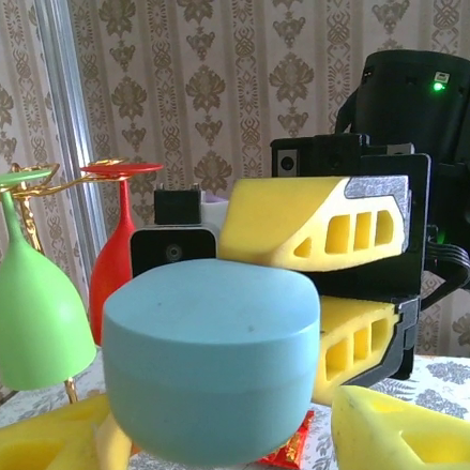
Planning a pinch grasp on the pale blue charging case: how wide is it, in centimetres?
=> 3 centimetres.
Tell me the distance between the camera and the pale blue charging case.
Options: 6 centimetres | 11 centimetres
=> 6 centimetres
